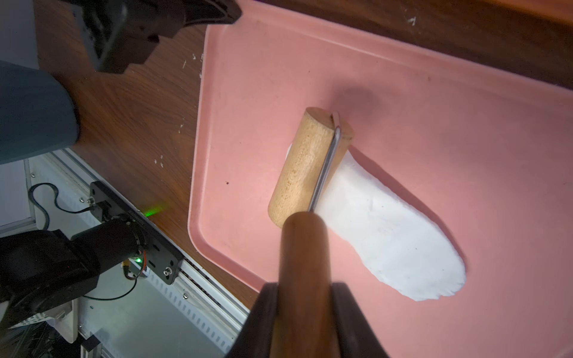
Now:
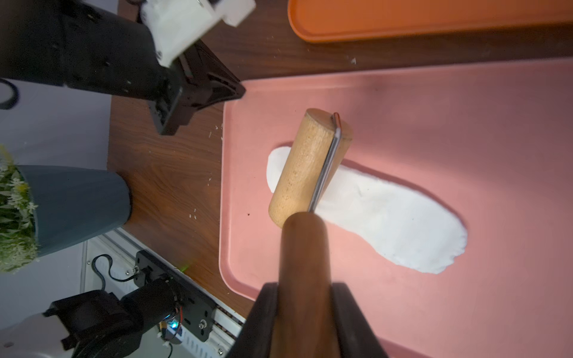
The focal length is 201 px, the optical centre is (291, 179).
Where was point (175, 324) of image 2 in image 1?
[139, 260]
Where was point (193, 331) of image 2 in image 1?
[158, 273]
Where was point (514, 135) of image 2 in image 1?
out of view
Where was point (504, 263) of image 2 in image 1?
[488, 312]
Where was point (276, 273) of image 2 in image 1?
[250, 250]
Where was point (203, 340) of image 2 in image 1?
[168, 283]
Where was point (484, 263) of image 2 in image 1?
[468, 306]
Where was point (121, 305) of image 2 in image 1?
[71, 248]
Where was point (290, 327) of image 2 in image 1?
on the gripper
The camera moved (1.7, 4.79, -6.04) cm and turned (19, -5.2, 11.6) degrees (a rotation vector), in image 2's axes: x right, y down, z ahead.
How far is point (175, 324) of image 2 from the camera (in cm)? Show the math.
In image 1: (139, 260)
Lens distortion: small, but non-square pixels can throw off triangulation
Estimated depth ≈ 36.5 cm
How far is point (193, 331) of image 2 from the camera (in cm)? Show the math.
In image 1: (158, 273)
Lens distortion: small, but non-square pixels can throw off triangulation
Estimated depth ≈ 34.3 cm
